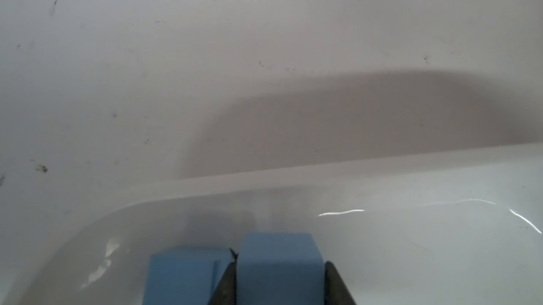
Point to a blue cube.
Answer: [279, 299]
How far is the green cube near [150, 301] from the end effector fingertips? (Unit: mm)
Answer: No green cube visible.
